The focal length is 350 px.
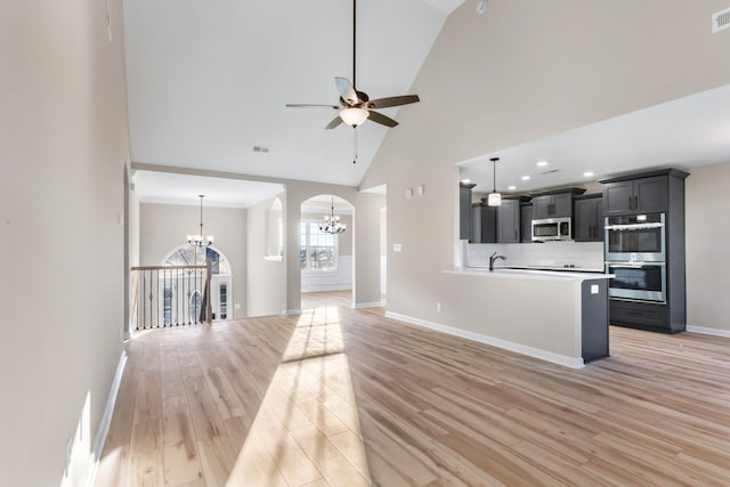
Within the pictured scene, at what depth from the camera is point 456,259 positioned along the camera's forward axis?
211 inches

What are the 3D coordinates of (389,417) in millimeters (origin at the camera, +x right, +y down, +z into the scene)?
(191, 1356, 2684)

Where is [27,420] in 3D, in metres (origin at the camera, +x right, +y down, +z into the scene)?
(-0.98, 0.51, 1.01)

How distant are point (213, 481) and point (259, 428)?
588mm

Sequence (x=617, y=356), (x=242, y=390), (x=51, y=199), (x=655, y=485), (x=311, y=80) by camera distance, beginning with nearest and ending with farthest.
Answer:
1. (x=51, y=199)
2. (x=655, y=485)
3. (x=242, y=390)
4. (x=617, y=356)
5. (x=311, y=80)

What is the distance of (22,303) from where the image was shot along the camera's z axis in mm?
978

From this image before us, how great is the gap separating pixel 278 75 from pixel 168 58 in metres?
1.36

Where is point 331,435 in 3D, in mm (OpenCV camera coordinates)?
(-238, 1357, 2445)

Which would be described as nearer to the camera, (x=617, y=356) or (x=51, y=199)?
(x=51, y=199)

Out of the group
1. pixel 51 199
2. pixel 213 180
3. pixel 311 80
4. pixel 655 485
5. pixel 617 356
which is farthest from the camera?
pixel 213 180

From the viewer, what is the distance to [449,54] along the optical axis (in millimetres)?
5113

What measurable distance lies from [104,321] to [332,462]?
202cm

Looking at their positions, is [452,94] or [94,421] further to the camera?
[452,94]

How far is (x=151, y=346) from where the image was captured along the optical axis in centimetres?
475

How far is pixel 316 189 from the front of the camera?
740 cm

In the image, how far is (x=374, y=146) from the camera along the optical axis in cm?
684

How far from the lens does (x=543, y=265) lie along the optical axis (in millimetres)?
7781

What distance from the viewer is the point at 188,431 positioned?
2.52m

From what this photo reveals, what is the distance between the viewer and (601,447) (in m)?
2.29

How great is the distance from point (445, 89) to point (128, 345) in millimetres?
5906

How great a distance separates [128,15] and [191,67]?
0.79m

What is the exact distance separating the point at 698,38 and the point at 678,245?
3845 mm
